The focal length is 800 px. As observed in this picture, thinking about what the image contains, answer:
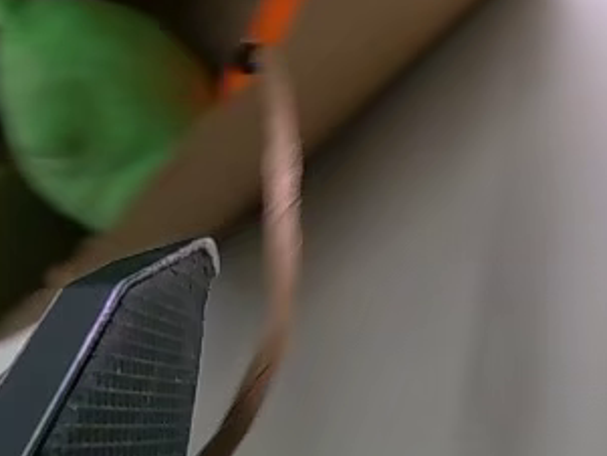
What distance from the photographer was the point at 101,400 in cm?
7.3

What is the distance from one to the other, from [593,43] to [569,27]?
12mm

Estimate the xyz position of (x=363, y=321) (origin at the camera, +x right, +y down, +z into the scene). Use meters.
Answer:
(0.018, 0.027, 0.236)

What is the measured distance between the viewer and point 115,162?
0.283m

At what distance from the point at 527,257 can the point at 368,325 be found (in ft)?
0.178

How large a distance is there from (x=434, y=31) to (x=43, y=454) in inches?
8.50

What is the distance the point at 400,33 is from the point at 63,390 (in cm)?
19.7

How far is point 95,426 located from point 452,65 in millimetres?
205

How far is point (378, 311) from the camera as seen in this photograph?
23.4 cm

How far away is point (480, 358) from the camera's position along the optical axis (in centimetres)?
20.1

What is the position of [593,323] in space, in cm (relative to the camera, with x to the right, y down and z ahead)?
(6.8, 2.2, 18.1)

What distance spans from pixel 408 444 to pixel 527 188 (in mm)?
75

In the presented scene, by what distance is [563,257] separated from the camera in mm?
194

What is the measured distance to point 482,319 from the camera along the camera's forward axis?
205mm

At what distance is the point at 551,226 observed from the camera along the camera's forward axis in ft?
0.659

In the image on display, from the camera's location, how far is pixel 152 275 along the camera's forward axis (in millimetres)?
89

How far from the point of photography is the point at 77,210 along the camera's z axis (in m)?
0.289

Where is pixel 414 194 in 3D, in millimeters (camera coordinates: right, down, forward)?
(34, -10, 243)
